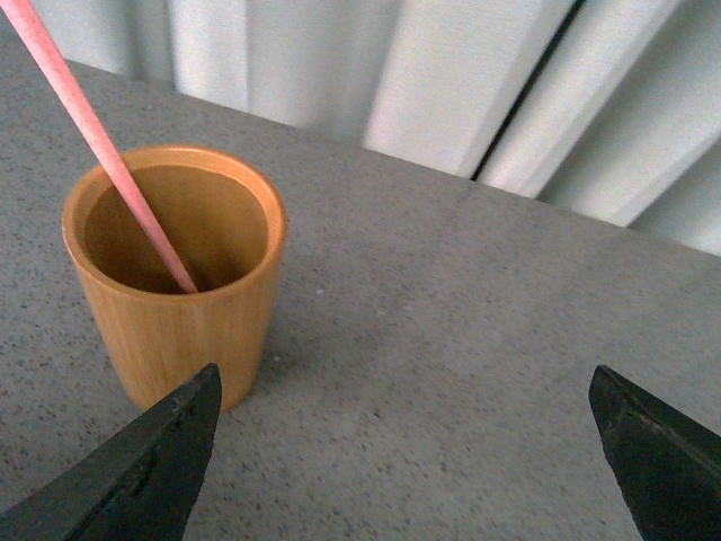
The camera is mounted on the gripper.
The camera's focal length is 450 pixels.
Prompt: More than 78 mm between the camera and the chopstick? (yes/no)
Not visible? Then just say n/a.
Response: Yes

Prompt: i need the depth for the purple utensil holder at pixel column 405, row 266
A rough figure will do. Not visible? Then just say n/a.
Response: n/a

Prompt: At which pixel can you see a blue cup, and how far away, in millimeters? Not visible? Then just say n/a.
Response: n/a

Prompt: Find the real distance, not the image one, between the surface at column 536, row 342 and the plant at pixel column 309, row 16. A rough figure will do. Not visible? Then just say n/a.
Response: n/a

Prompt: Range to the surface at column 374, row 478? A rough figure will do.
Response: The estimated depth of the surface at column 374, row 478 from the camera is 254 mm.

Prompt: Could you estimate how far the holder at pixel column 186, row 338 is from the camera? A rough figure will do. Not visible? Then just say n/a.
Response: Along the camera's viewing axis, the holder at pixel column 186, row 338 is 171 mm out.

